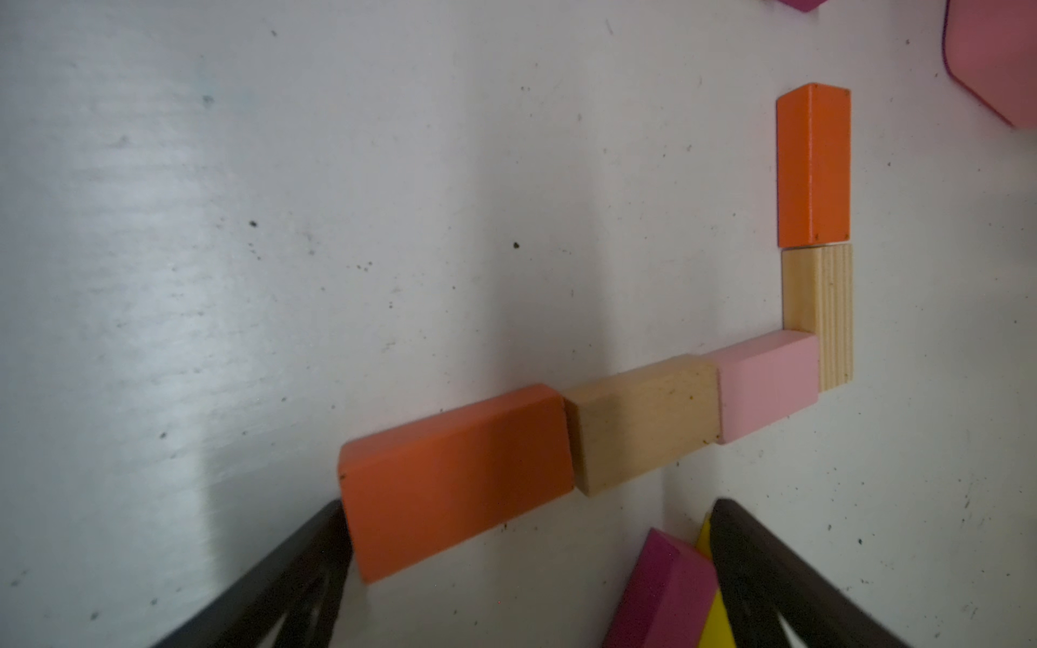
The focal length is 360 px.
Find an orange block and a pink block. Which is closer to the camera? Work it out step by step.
Orange block: at (444, 476), depth ≈ 9.5 cm
Pink block: at (768, 368), depth ≈ 14.7 cm
Compare the depths: 9.5 < 14.7
Answer: orange block
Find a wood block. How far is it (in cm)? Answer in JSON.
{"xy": [642, 417], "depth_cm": 12.2}
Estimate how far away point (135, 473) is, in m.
0.078
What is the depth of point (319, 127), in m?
0.088
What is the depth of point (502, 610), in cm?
12.0
